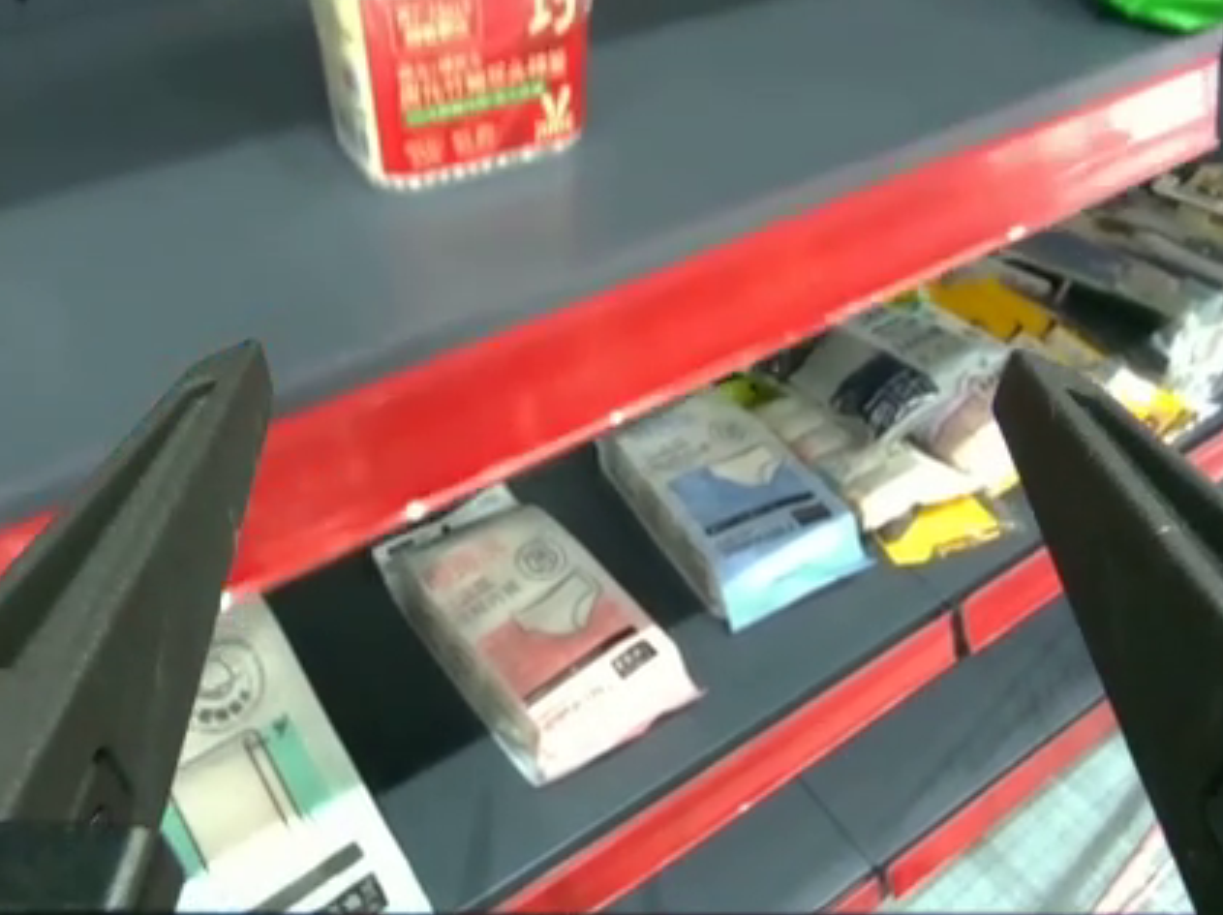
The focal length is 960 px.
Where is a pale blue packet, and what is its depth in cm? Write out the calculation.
Location: (748, 518)
Edges: (668, 557), (793, 457)
Apparent size = √((793 - 668)² + (557 - 457)²) = 160 px
True size ≈ 12.7 cm
Depth = focal length · true size / apparent size = 960 · 12.7 / 160 = 76.2 cm
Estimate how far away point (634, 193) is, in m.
0.33
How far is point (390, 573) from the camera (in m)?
0.72
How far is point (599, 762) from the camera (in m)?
0.62
